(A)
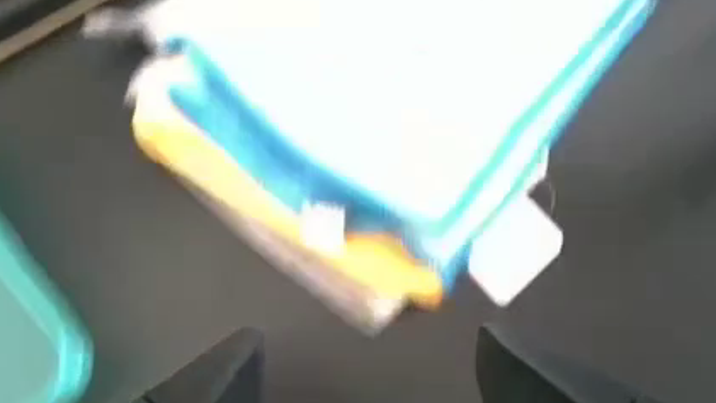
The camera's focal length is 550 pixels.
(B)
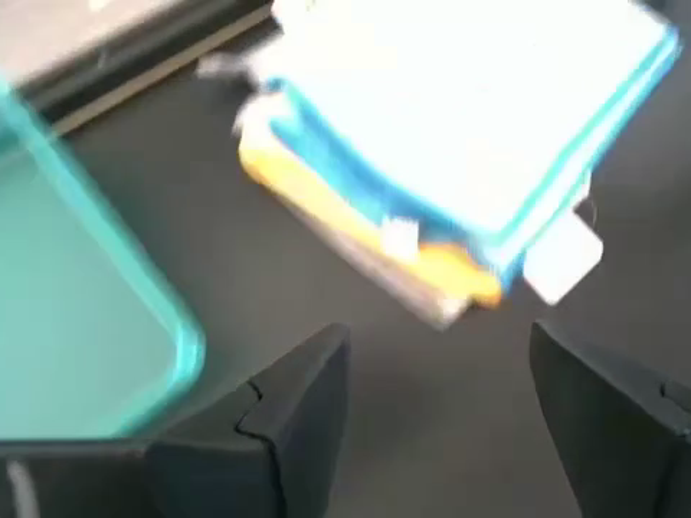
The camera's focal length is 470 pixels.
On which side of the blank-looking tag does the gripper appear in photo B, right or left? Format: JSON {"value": "left"}
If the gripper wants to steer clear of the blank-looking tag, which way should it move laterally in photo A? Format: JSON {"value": "left"}
